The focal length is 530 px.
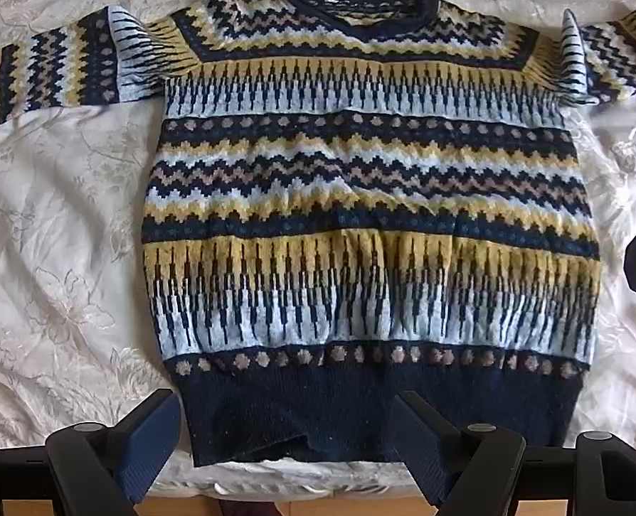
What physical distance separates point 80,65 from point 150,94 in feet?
0.32

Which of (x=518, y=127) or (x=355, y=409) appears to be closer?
(x=355, y=409)

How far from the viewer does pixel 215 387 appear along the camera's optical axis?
334 millimetres

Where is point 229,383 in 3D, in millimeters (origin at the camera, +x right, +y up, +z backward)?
(-58, -83, -337)

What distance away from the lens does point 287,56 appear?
0.51m

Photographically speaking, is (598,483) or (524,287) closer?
(598,483)

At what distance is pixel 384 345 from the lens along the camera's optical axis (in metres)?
0.35

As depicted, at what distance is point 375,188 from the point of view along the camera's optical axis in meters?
0.41

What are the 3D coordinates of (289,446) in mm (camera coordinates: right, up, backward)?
(-18, -121, -324)

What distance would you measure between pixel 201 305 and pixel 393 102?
0.26 m

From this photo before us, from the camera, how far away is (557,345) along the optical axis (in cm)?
36.6

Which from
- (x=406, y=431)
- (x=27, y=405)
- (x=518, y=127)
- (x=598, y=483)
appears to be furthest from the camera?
(x=518, y=127)

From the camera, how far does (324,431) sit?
0.33m

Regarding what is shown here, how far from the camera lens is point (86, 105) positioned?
466 millimetres

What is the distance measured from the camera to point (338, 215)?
384 millimetres

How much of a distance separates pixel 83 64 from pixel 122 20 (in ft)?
0.21

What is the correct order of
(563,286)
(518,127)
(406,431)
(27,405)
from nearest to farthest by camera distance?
(406,431), (27,405), (563,286), (518,127)

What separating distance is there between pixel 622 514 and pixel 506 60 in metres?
0.55

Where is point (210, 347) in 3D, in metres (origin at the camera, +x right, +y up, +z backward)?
(-0.071, -0.060, -0.344)

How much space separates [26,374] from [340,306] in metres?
0.23

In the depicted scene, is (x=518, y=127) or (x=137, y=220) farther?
(x=518, y=127)

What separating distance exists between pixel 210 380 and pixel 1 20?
56.2 cm

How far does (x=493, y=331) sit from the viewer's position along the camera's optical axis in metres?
0.36
